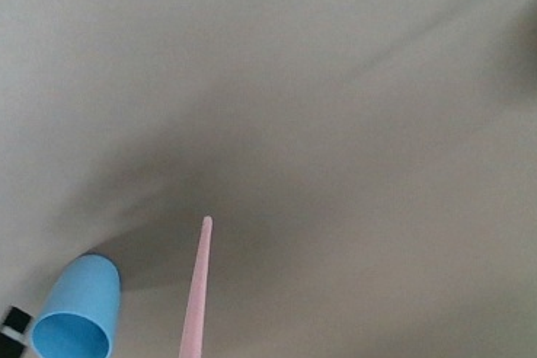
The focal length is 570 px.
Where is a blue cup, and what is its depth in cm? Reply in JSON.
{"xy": [67, 335], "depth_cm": 55.7}
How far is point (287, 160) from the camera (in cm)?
53.3
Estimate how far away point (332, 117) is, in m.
0.509
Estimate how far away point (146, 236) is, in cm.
58.3
